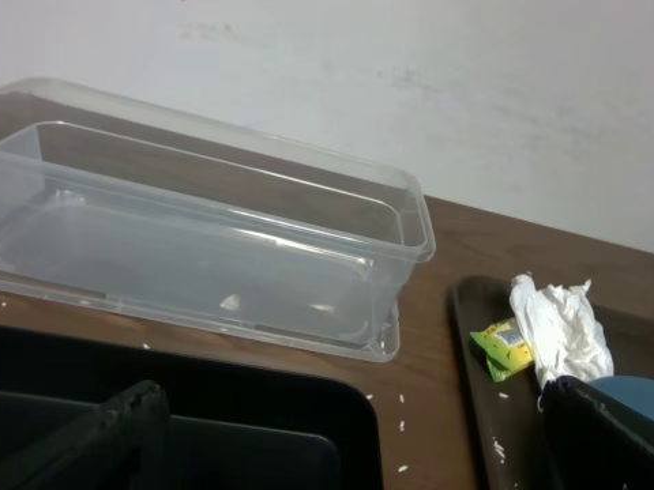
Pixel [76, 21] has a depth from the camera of 535 millimeters.
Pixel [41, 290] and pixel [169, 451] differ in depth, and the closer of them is pixel [169, 451].
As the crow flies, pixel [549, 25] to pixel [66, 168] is 526 millimeters.
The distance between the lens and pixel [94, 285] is 315 millimeters.
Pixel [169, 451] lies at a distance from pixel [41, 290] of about 154 millimeters.
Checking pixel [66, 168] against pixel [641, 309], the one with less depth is pixel [66, 168].
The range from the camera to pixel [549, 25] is 505 millimeters.
